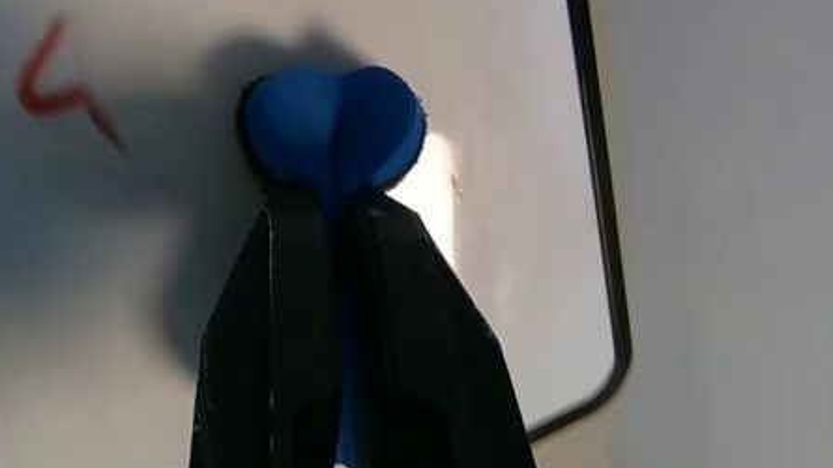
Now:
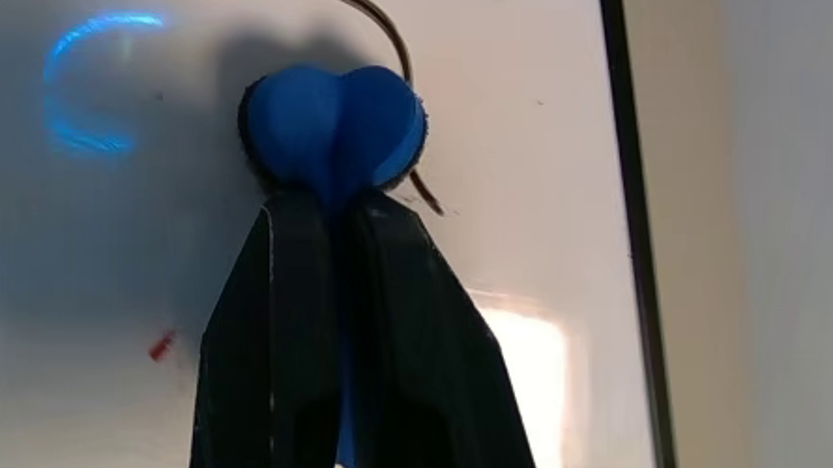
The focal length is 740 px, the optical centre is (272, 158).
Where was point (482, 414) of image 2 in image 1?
on the gripper
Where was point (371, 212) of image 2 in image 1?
on the gripper
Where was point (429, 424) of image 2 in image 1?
on the gripper
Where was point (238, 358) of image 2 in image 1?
on the gripper
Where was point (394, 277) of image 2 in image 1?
on the gripper
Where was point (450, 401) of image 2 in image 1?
on the gripper
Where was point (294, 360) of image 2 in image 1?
on the gripper
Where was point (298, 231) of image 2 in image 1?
on the gripper
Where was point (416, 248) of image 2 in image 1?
on the gripper
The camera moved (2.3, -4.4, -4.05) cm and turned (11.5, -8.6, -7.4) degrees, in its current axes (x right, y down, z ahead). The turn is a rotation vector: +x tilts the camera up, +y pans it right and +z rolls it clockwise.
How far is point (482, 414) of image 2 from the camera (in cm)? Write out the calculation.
Match in image 1: it moves with the camera, so can't triangulate
Estimated depth ~ 7.9 cm
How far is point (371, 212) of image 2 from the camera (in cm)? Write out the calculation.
Match in image 1: it moves with the camera, so can't triangulate
Estimated depth ~ 10.8 cm
